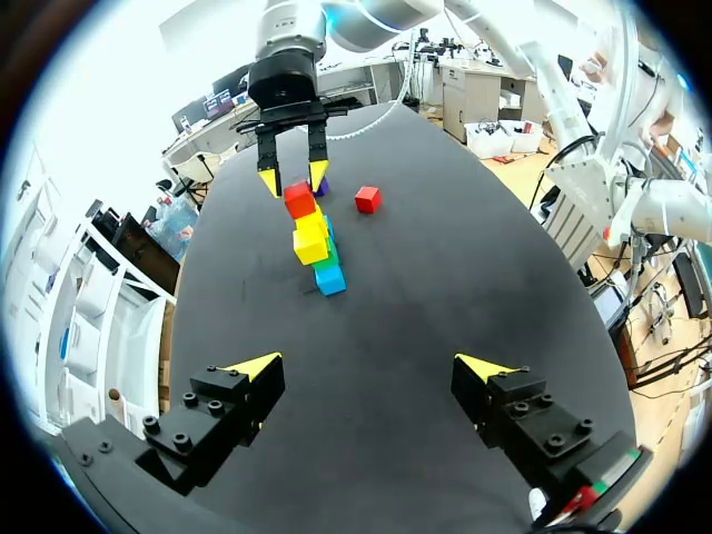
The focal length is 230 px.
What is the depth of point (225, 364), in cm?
27.4
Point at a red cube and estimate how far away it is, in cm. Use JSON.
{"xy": [300, 203], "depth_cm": 25.0}
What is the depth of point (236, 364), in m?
0.274
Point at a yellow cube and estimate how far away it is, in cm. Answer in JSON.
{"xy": [309, 244], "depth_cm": 24.3}
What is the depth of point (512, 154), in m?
1.675
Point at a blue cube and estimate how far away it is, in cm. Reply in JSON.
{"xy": [329, 278], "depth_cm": 28.6}
